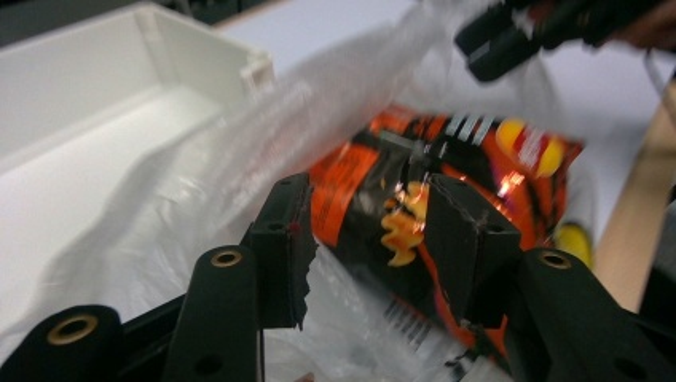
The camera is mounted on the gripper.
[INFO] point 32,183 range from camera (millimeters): 292
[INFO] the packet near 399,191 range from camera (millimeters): 192
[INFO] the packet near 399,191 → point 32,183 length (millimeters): 311
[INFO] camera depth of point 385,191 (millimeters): 195
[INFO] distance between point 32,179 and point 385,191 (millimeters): 307
